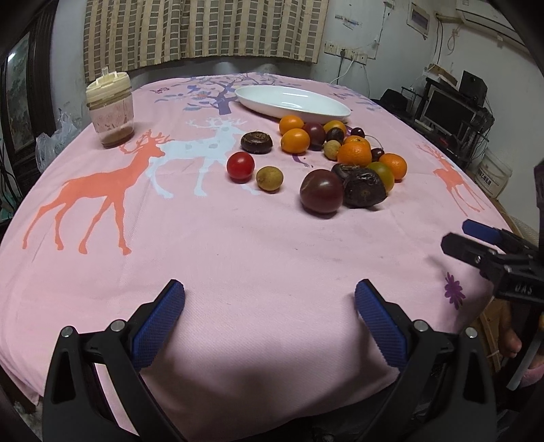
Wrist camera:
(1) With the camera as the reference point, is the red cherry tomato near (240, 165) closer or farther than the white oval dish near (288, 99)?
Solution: Closer
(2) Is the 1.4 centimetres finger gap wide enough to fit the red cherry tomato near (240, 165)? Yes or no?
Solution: No
